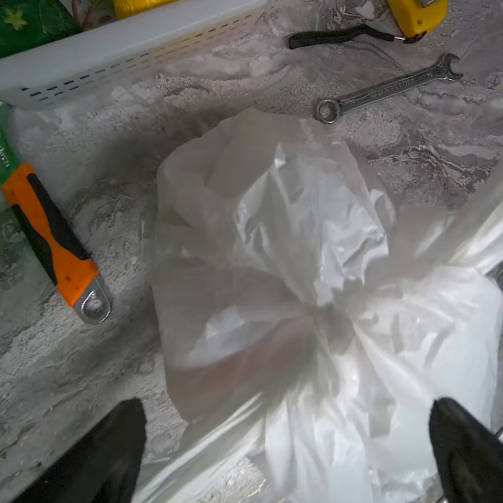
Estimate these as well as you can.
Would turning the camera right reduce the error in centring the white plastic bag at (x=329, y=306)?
yes
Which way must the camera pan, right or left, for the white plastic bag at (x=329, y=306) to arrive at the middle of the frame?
right
